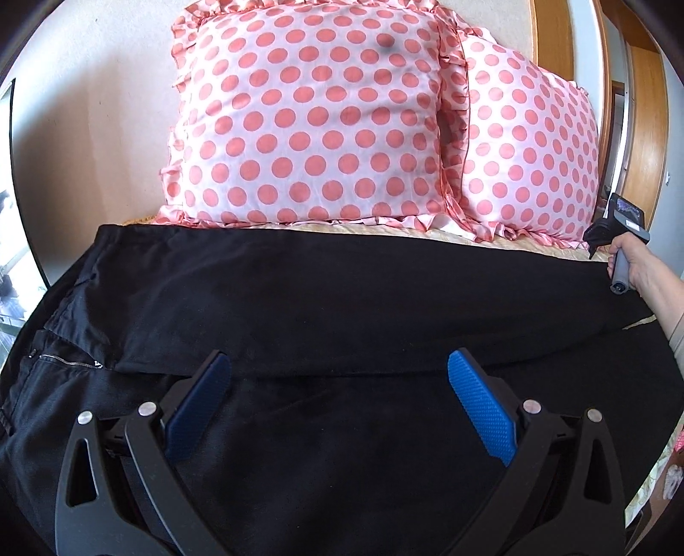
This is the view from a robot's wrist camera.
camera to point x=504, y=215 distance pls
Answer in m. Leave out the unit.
0.368
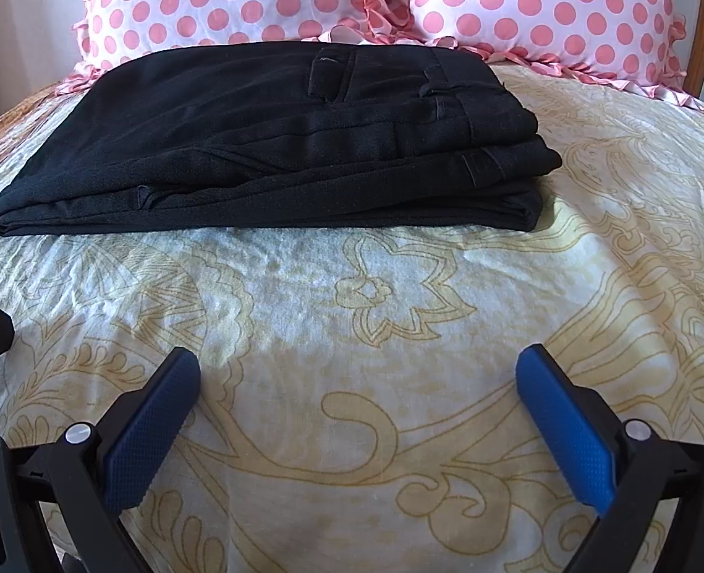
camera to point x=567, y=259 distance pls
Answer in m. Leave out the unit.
0.139
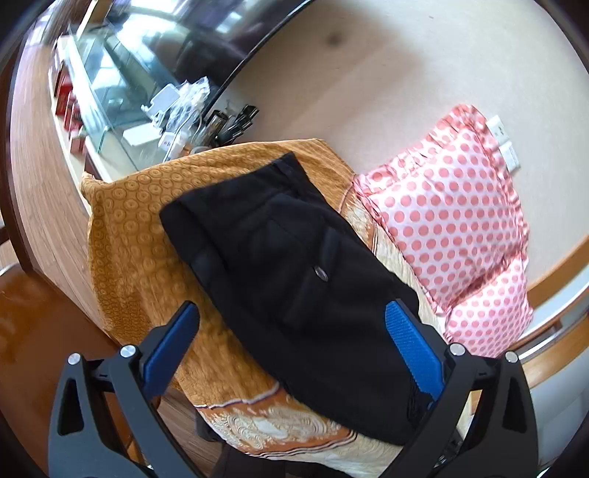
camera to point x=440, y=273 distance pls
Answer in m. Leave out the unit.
0.513
